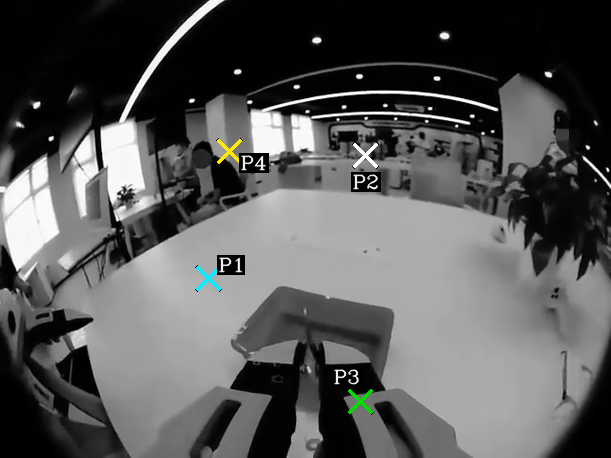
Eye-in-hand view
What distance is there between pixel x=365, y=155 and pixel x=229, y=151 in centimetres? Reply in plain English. The direct distance between pixel x=365, y=155 and pixel x=229, y=151 works out to 347.3 cm.
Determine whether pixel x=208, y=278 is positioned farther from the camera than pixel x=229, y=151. No.
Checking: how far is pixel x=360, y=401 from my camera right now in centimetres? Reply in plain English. The distance from the camera to pixel x=360, y=401 is 5.0 cm.
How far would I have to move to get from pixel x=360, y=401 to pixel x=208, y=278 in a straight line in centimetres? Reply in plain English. In the real scene, pixel x=360, y=401 and pixel x=208, y=278 are separated by 43.5 cm, point to point.
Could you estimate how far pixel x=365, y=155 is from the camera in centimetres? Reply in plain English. From the viewpoint of this photo, pixel x=365, y=155 is 495.5 cm away.
